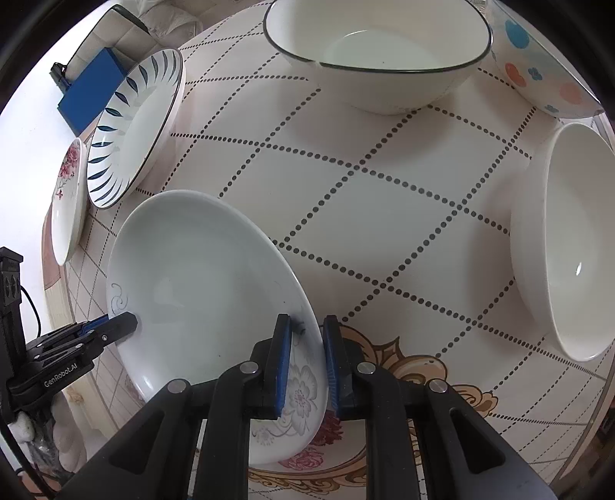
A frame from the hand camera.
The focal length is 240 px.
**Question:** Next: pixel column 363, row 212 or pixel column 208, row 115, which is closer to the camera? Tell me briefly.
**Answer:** pixel column 363, row 212

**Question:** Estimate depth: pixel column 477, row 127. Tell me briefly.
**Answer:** Looks like 12 cm.

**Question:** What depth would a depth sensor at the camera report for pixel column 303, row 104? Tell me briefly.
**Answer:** Roughly 15 cm from the viewpoint.

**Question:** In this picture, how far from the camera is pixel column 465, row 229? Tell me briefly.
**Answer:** Somewhere near 13 cm.

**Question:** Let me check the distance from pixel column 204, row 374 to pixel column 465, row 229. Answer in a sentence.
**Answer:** I'd say 22 cm.

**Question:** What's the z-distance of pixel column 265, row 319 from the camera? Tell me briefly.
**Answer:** About 14 cm.

